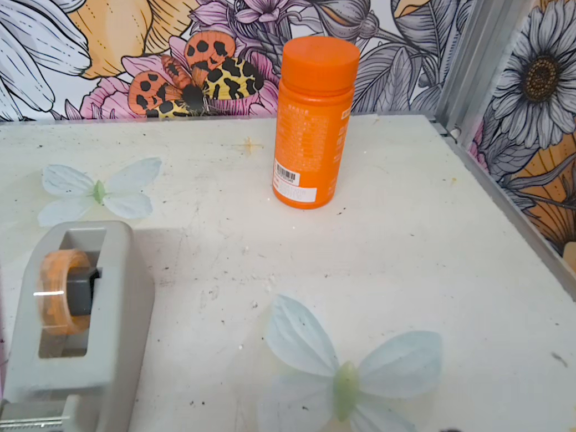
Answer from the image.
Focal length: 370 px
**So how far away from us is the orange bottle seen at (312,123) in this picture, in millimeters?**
262 mm

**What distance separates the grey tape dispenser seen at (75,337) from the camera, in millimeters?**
167 mm

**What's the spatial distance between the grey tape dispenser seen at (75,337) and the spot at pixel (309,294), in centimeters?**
14 cm

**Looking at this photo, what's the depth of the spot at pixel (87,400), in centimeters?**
15 cm

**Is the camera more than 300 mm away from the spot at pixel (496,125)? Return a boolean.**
true

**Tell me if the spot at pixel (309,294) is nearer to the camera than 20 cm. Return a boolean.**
false

